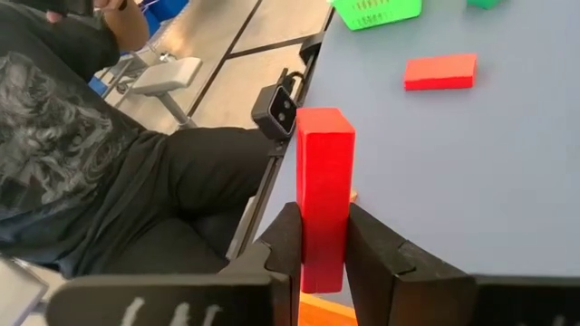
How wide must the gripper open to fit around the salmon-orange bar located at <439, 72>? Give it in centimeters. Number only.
3.0
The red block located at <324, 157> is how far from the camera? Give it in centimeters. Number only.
8.2
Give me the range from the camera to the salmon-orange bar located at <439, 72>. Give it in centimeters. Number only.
26.9
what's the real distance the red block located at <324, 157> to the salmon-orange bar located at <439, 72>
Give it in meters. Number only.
0.241
